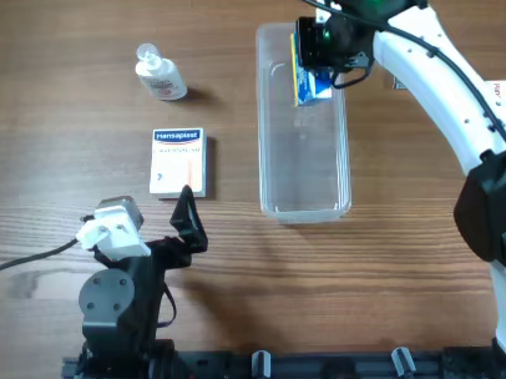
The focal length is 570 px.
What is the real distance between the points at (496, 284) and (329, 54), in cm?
34.7
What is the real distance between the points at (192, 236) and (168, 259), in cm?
4.4
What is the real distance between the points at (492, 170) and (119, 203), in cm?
50.5
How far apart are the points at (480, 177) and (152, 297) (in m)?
0.41
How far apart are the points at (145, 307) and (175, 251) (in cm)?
8.8
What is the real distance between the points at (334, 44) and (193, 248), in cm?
31.6
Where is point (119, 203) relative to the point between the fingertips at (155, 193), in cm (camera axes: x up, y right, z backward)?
-1.3, -4.7, 0.5
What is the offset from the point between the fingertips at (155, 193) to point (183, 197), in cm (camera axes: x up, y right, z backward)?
-0.3, 4.8, 3.8
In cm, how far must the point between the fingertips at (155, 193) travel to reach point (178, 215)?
8.8
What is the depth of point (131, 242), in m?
0.70
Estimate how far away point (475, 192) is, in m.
0.50
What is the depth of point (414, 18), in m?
0.56
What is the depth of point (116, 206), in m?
0.76
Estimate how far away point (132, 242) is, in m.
0.70
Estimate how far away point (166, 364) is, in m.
0.69
